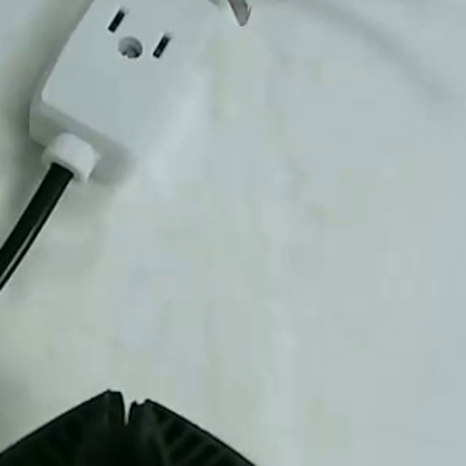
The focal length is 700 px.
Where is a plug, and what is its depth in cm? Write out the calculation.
Position in the image: (107, 99)
Edge pixels: (65, 43), (177, 108)
Size in pixels = √((177 − 65)² + (108 − 43)²) = 129 px
True size ≈ 2.9 cm
Distance = focal length × true size ÷ size in pixels = 700 × 2.9 ÷ 129 = 15.7 cm
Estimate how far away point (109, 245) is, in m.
0.168
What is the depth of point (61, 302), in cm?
16.2
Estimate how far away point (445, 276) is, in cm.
19.0
